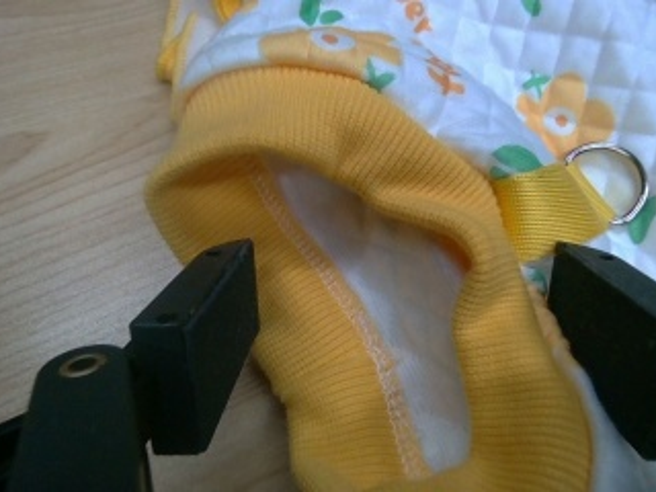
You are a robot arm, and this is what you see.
### please estimate depth for pixel <415, 337>
9.8cm

### please estimate depth for pixel <654, 171>
11.6cm

### please estimate depth for pixel <146, 230>
11.9cm

